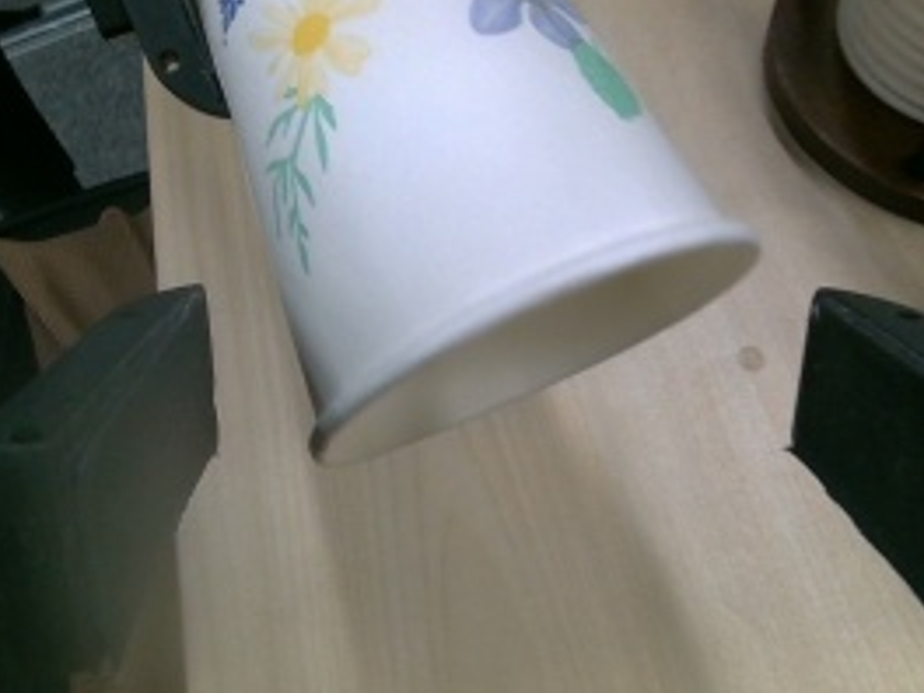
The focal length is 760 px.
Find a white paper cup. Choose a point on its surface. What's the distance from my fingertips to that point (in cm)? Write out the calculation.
Where the fingertips would meet: at (496, 323), depth ≈ 11.2 cm
White paper cup: at (502, 236), depth ≈ 7.6 cm
Forward = object depth - fingertip depth = 7.6 - 11.2 = -3.6 cm
Right of the fingertips ≈ -0.2 cm
Down from the fingertips ≈ -1.1 cm
Total distance = sqrt(forward^2 + right^2 + down^2) = sqrt((-3.6)^2 + (-0.2)^2 + (-1.1)^2) = 3.8 cm
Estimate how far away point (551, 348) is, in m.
0.13
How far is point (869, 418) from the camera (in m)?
0.08
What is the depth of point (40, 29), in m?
1.28
